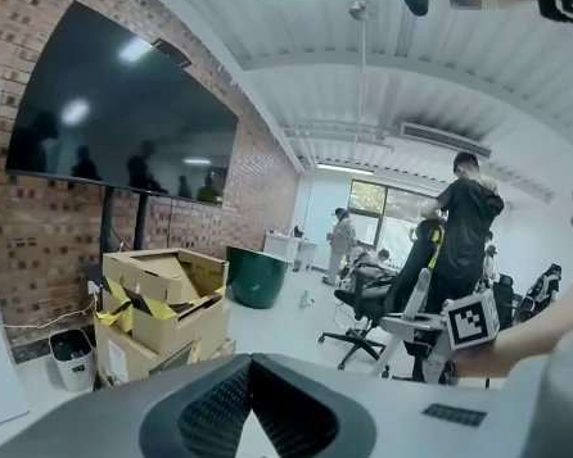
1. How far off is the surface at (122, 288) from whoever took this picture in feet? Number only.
1.5
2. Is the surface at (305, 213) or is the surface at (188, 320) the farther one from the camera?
surface at (305, 213)
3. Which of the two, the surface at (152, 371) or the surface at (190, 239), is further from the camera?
surface at (190, 239)
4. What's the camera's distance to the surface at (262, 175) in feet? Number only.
10.7
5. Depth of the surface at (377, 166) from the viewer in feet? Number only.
16.1
